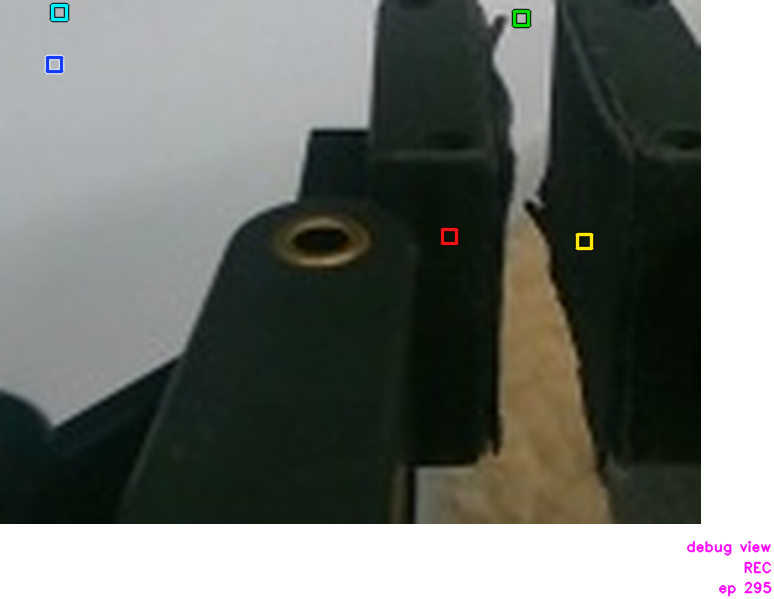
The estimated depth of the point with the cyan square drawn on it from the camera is 20.0 cm.
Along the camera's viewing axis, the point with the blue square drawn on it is 19.5 cm out.
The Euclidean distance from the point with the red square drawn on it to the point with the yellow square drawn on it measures 1.6 cm.
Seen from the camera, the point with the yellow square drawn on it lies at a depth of 9.5 cm.
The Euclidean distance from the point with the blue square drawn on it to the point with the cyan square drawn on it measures 1.1 cm.
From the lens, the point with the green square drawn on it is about 20.7 cm away.
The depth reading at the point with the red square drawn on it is 8.5 cm.
